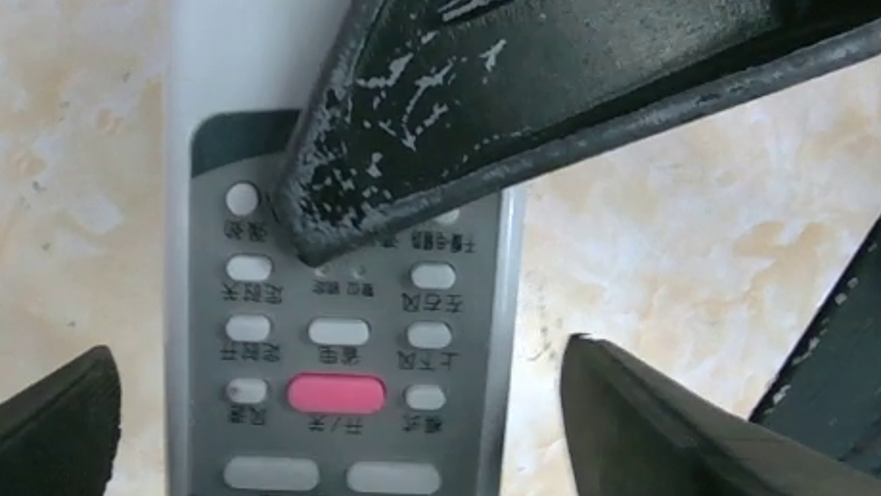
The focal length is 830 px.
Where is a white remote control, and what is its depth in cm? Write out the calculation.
Location: (336, 364)
Edges: (167, 316), (514, 316)
Size in pixels = 514 - 167 = 347 px
True size ≈ 5.1 cm
Distance = focal length × true size / size in pixels = 830 × 5.1 / 347 = 12.2 cm
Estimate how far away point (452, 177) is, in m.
0.109
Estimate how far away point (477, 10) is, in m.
0.104
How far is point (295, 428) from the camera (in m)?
0.123
